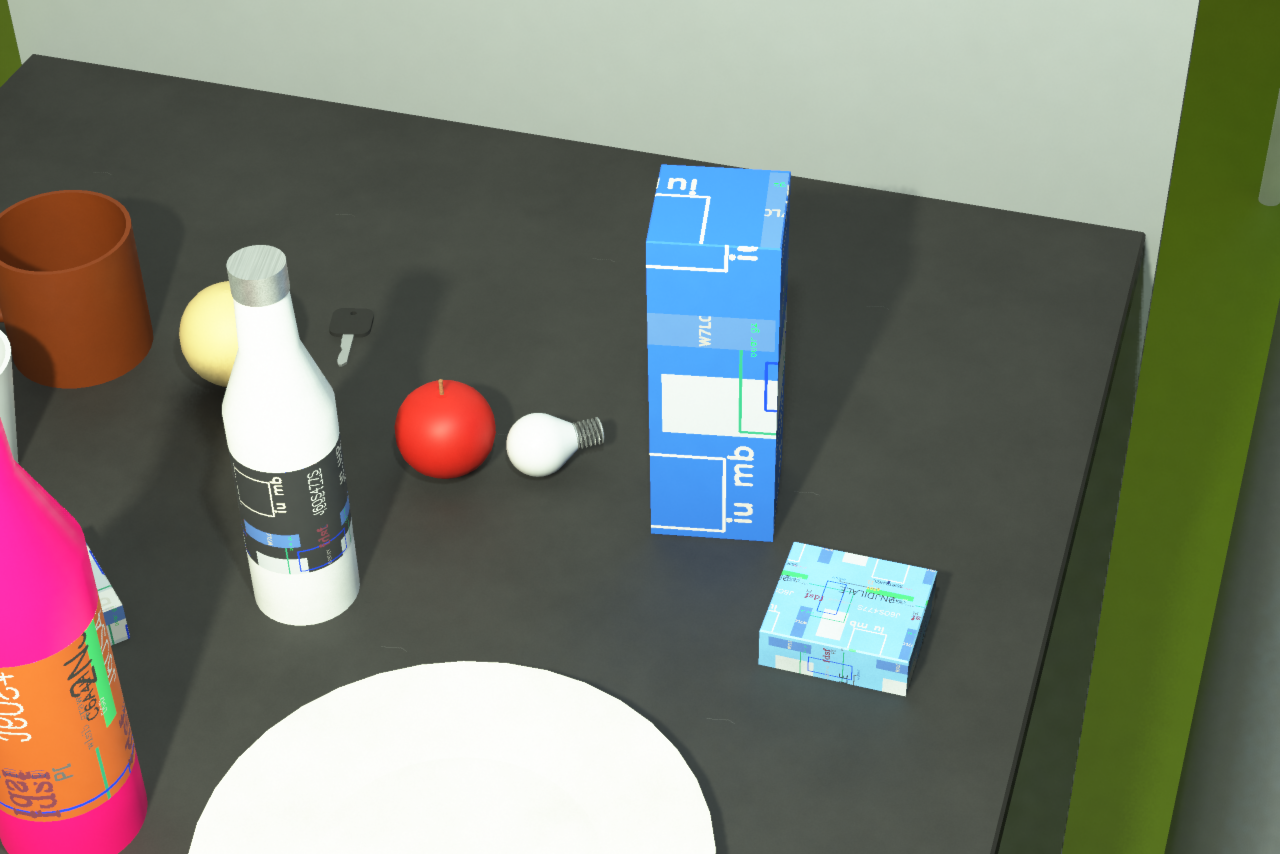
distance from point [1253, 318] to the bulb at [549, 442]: 1.7 meters
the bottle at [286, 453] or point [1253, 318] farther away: Point [1253, 318]
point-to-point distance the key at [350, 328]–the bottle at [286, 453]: 0.3 meters
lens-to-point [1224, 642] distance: 1.3 meters
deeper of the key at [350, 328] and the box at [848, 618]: The key
